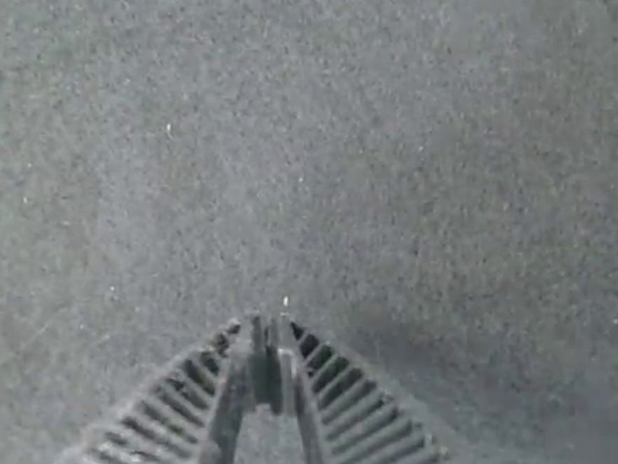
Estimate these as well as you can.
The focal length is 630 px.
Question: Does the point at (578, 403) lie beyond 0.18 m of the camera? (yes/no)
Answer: No.

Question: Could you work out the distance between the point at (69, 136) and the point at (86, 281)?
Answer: 0.034 m.

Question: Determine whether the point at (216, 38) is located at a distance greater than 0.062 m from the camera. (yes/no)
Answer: Yes.

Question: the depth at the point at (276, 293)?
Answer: 0.142 m.

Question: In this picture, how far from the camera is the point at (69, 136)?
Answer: 0.152 m.

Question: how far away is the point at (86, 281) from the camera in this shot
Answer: 0.149 m.

